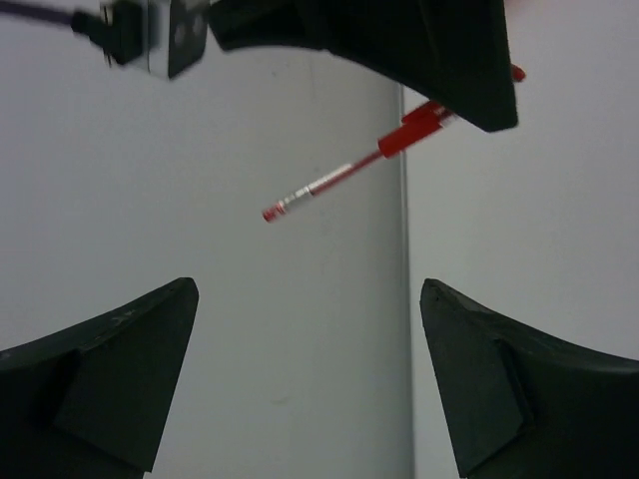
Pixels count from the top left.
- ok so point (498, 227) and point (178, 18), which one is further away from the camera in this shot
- point (498, 227)
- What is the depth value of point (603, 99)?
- 33.3 centimeters
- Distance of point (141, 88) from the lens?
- 61.2 centimeters
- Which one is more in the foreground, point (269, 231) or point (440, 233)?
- point (440, 233)
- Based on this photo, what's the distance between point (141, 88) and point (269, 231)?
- 30.2 centimeters
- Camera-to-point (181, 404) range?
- 60.4 centimeters
